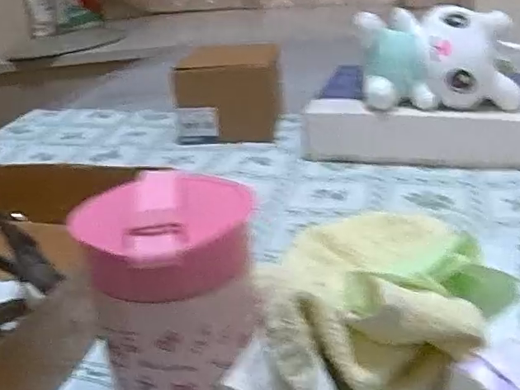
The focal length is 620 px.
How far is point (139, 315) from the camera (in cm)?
28.7
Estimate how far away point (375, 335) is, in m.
0.31
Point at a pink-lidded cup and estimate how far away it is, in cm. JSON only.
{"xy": [163, 241], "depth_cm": 26.2}
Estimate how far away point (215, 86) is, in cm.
75.5
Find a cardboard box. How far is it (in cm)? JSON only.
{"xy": [228, 88], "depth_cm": 75.3}
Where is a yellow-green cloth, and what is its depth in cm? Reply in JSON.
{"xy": [393, 297], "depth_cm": 29.7}
